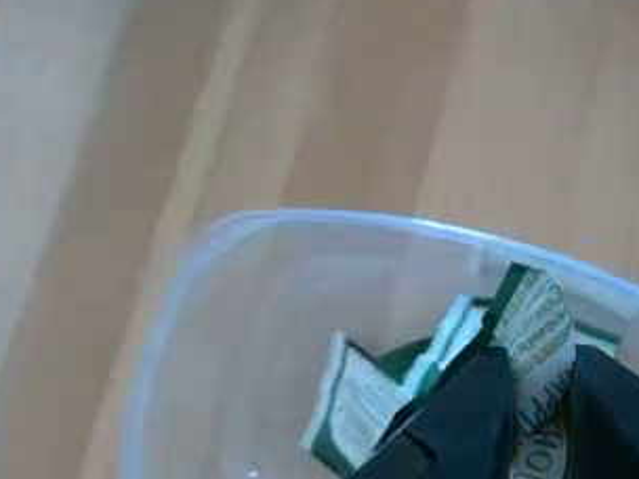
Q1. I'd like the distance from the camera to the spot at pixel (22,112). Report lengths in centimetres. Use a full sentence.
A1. The spot at pixel (22,112) is at a depth of 30.2 cm.

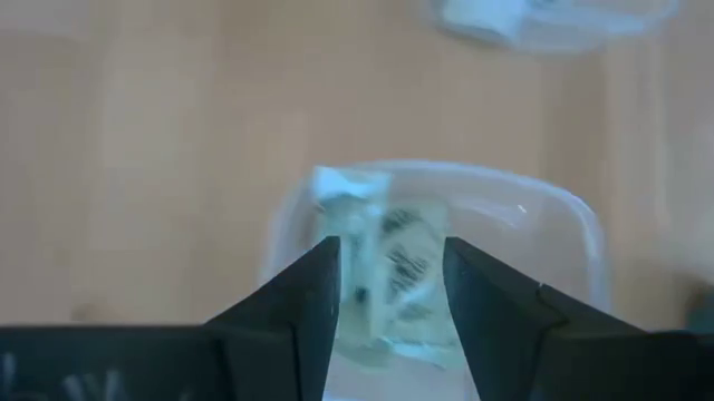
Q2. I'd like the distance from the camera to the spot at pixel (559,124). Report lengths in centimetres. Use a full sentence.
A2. The spot at pixel (559,124) is at a depth of 22.1 cm.

